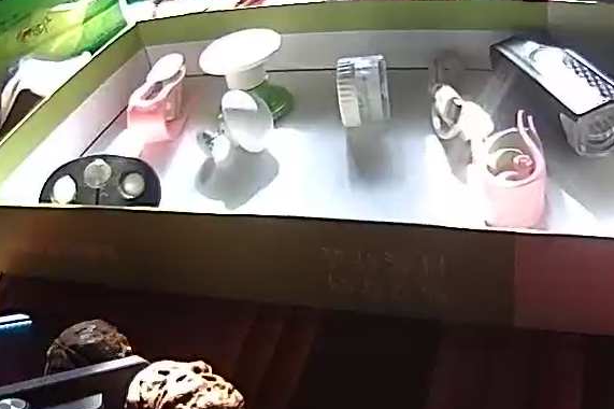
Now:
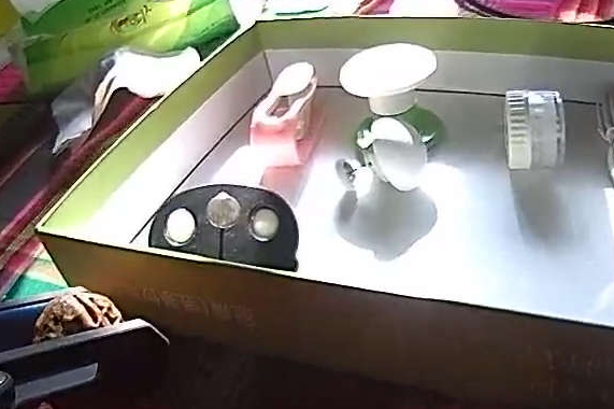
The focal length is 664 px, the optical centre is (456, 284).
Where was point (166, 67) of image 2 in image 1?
[61, 68]
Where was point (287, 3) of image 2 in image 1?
[174, 7]
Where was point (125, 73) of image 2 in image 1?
[27, 77]
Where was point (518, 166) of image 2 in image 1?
[351, 123]
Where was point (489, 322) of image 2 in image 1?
[287, 229]
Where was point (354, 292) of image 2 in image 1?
[190, 216]
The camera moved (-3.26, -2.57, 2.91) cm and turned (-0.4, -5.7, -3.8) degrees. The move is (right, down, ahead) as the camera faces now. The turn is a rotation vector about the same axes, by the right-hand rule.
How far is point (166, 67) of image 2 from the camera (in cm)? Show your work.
Same point in image 1: (61, 68)
Lens distortion: too large to triangulate
Estimated depth ≈ 29.4 cm
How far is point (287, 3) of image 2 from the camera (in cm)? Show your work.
Same point in image 1: (174, 7)
Lens distortion: too large to triangulate
Estimated depth ≈ 37.3 cm
